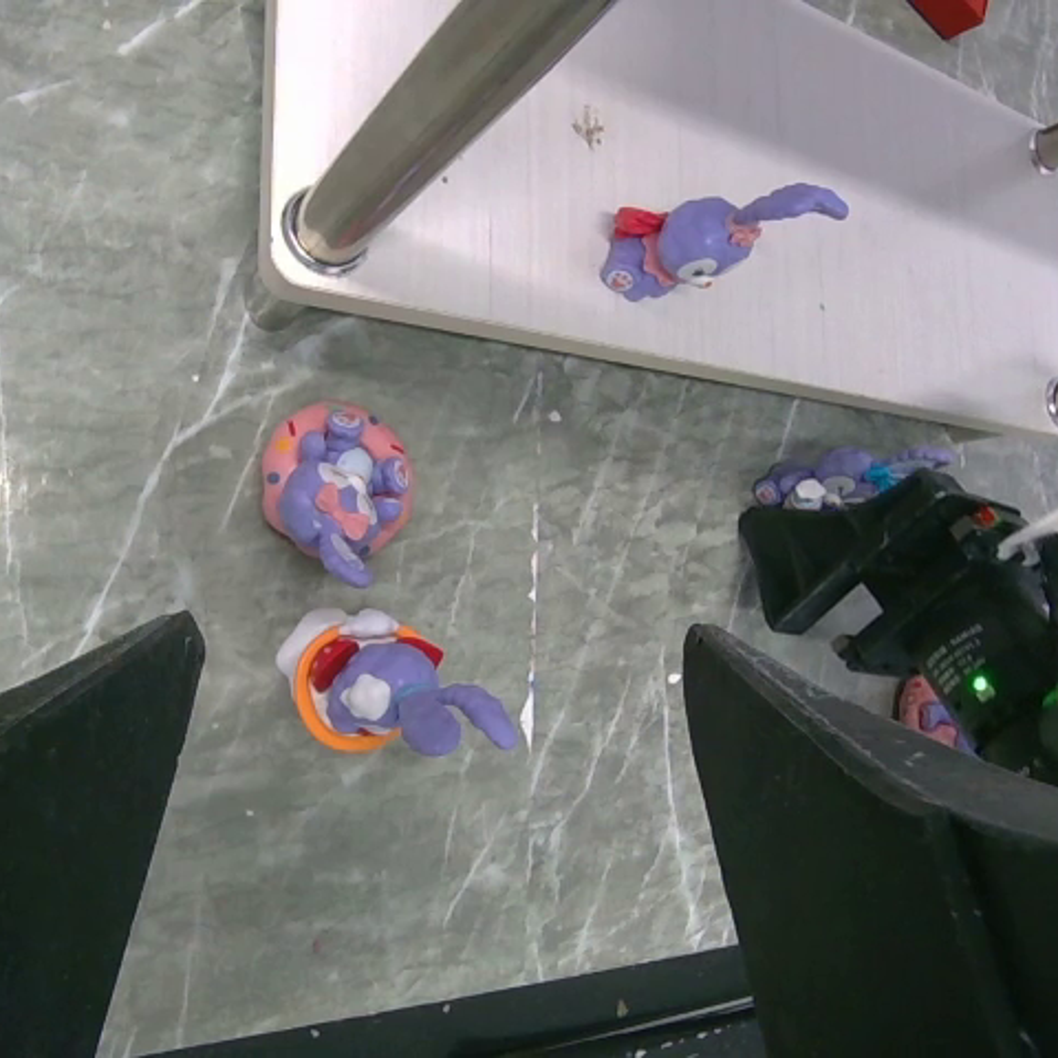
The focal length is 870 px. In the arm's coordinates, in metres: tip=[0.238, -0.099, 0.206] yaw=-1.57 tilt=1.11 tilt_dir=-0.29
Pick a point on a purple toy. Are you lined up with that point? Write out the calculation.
Purple toy: pixel (691, 243)
Spot straight below the gripper: (184, 647)
Gap right in the image ≈ 0.144 m
Gap up in the image ≈ 0.147 m
Image right, in the arm's axes = (cos(yaw), sin(yaw)) = (cos(-1.57), sin(-1.57)) = (0.001, -1.000)
Image up, in the arm's axes = (-sin(yaw), cos(yaw)) = (1.000, 0.001)
Move = gap right × image right + gap up × image up = 0.144 × (0.001, -1.000) + 0.147 × (1.000, 0.001) = (0.147, -0.144) m
Goal = tip + move = (0.238, -0.099) + (0.147, -0.144) = (0.385, -0.243) m
Distance to move = √(0.147² + (-0.144)²) = 0.206 m
Lined up (within 0.02 m)? 0.206 ≥ 0.02, so no
